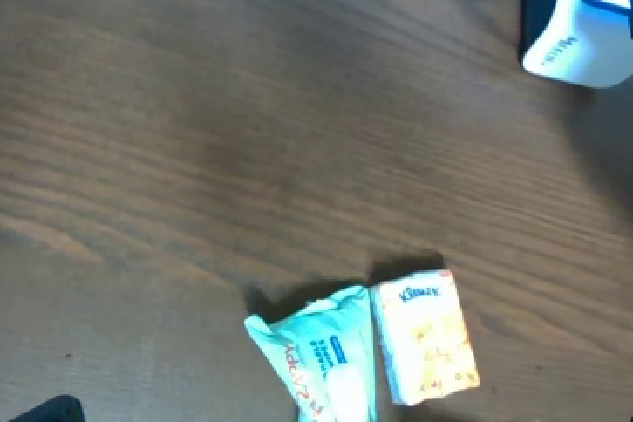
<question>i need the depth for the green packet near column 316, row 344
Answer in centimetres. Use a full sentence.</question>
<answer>From the viewpoint of this photo, the green packet near column 316, row 344 is 31.6 cm away.</answer>
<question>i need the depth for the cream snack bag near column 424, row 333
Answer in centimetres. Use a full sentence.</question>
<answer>From the viewpoint of this photo, the cream snack bag near column 424, row 333 is 33.7 cm away.</answer>
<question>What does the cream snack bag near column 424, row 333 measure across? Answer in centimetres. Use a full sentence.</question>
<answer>The cream snack bag near column 424, row 333 is approximately 5.3 cm in width.</answer>
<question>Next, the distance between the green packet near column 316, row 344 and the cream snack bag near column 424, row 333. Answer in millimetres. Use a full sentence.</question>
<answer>The green packet near column 316, row 344 and the cream snack bag near column 424, row 333 are 66 mm apart.</answer>
